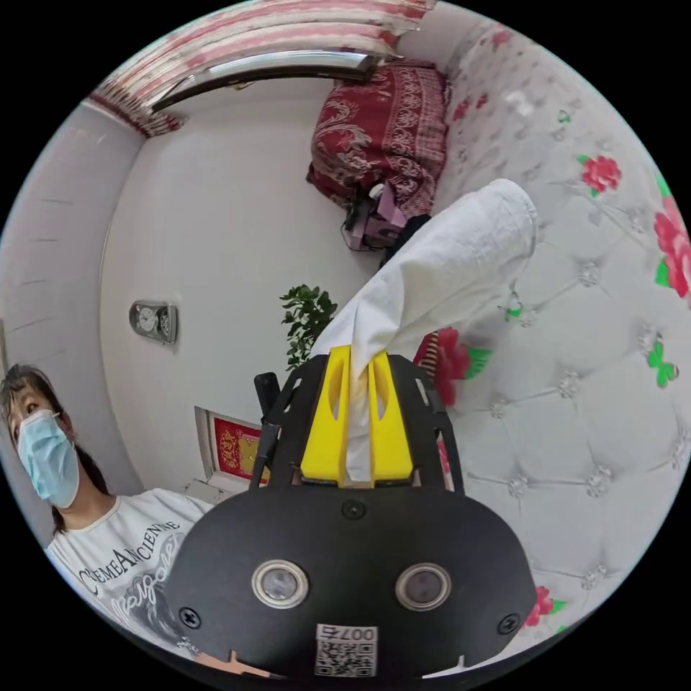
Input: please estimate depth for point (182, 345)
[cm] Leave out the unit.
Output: 137.2
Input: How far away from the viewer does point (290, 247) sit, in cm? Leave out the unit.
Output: 127.2
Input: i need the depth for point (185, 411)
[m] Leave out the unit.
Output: 1.483
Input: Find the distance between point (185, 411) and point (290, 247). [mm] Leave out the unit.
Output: 1712
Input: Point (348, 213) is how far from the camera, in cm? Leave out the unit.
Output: 118.0
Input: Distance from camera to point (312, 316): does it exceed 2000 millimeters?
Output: No.
